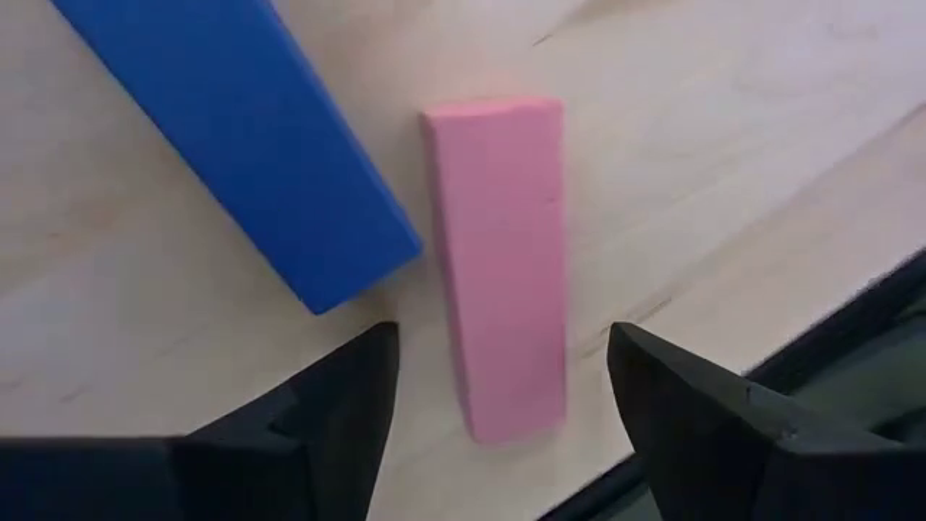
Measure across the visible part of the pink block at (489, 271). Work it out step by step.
Actual span ≈ 2.6 cm
Edges: (445, 275), (564, 265)
Span in pixels = √((564 - 445)² + (275 - 265)²) = 119 px
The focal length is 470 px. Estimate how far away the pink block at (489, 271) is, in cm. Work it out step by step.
Depth = focal length · actual span / span in pixels = 470 · 2.6 / 119 = 10.3 cm
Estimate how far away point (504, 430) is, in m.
0.118
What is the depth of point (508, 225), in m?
0.093
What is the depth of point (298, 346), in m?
0.106
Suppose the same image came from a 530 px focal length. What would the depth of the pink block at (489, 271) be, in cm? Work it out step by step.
Depth = focal length · actual span / span in pixels = 530 · 2.6 / 119 = 11.6 cm
